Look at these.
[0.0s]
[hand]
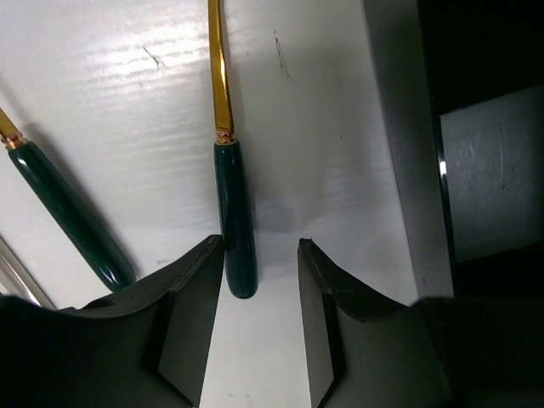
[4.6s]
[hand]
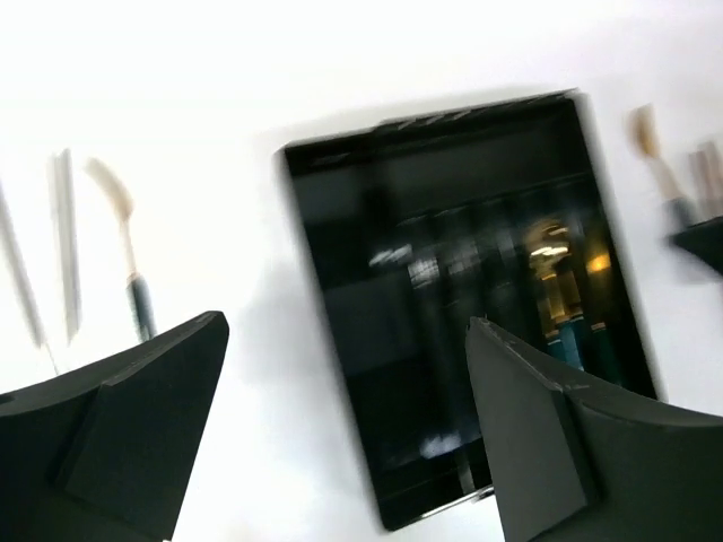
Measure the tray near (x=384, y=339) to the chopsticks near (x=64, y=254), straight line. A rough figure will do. Roughly 28 cm
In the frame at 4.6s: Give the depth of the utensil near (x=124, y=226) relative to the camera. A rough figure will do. Roughly 37 cm
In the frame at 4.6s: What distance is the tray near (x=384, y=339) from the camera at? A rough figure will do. Roughly 41 cm
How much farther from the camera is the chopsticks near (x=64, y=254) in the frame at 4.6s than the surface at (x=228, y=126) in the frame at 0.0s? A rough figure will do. 23 cm
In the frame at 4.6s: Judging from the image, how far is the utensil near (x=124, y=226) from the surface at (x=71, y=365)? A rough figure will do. Roughly 12 cm
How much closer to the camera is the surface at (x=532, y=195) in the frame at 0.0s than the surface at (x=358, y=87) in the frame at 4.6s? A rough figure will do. 28 cm
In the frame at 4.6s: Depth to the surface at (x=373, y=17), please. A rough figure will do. Roughly 43 cm
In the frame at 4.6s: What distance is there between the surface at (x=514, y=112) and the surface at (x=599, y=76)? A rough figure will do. Roughly 16 cm
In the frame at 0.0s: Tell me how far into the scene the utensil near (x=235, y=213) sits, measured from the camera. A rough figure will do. Roughly 15 cm
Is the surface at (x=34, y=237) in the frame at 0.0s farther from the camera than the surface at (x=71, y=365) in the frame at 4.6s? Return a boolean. False
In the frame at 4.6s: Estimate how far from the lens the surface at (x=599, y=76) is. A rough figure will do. Roughly 49 cm
